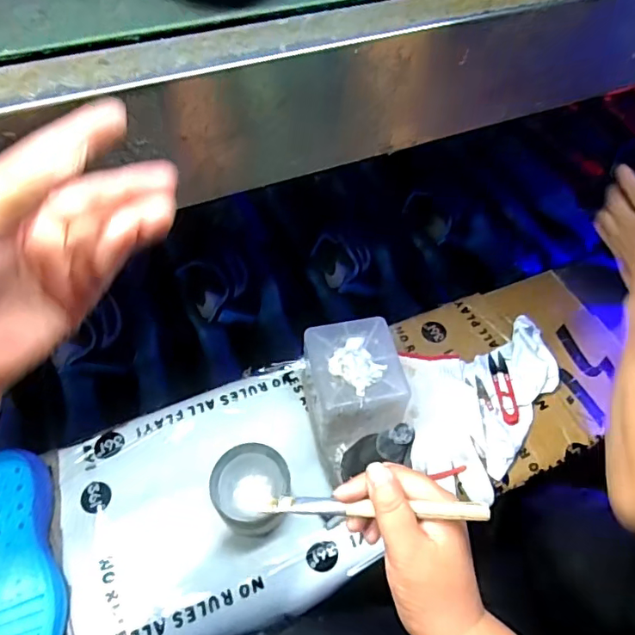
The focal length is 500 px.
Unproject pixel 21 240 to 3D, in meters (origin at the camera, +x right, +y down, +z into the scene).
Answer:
(-0.140, -0.036, 0.239)

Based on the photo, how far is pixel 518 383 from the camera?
63.5 centimetres

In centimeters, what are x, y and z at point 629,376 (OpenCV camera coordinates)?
(32.9, 6.2, 53.3)

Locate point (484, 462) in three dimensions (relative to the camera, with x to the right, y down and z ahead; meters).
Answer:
(0.192, 0.166, 0.579)

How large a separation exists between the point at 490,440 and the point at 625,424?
14.0cm

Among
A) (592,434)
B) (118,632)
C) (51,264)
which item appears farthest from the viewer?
(592,434)

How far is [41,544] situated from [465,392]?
496 millimetres

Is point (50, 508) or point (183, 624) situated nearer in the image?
point (183, 624)

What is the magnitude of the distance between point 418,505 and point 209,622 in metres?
0.296

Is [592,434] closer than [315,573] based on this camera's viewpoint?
No

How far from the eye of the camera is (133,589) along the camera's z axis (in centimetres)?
50.8

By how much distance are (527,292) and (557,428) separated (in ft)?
0.684

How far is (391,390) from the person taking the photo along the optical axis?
0.519 meters

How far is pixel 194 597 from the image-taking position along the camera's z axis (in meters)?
0.503

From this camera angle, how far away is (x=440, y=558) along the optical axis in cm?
31.2

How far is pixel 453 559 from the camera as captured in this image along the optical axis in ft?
1.032

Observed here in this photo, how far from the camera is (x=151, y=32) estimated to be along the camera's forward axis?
0.313 meters

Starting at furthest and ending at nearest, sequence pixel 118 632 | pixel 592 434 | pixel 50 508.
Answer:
pixel 592 434 > pixel 50 508 > pixel 118 632

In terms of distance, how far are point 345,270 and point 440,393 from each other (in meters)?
0.237

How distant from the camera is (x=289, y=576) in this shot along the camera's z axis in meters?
0.517

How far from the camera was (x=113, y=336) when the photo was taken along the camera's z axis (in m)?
0.699

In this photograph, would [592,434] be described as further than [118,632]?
Yes

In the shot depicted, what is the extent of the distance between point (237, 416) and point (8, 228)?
43.6 cm
